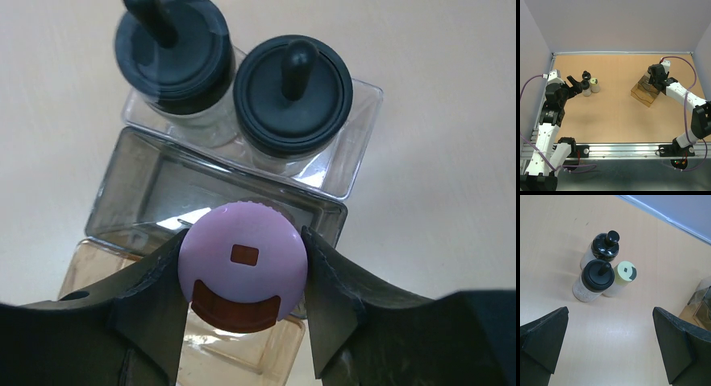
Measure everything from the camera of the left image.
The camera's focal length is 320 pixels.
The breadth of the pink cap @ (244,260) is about 5 centimeters.
